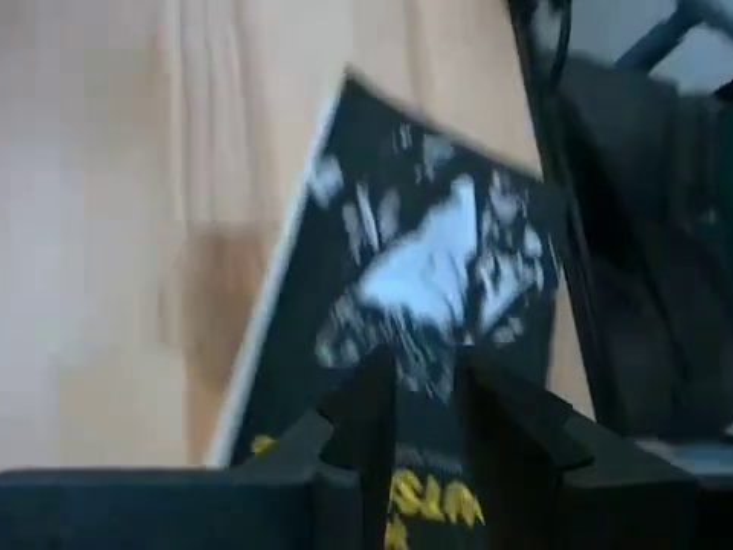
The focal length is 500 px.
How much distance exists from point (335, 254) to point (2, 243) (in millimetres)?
128

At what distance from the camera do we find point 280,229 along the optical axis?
22.4 cm

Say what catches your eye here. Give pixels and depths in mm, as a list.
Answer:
- cover (423, 275): 234 mm

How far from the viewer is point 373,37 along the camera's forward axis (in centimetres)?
26.4

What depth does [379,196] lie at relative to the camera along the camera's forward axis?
0.778 feet

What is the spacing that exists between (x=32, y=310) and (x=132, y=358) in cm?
3.9

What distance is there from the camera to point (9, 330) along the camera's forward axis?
18.3cm

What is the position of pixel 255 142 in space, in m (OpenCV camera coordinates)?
(-0.051, -0.061, 0.230)

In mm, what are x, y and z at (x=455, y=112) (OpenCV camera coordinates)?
(49, -89, 271)

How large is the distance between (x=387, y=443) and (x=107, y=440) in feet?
0.497

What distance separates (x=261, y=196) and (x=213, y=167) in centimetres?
2.4

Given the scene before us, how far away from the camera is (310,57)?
24.9 cm

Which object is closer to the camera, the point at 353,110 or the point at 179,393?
the point at 179,393

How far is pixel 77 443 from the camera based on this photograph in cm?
18.2

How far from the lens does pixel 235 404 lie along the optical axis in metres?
0.198

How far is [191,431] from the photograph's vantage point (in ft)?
0.638

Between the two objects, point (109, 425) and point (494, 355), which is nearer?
point (109, 425)
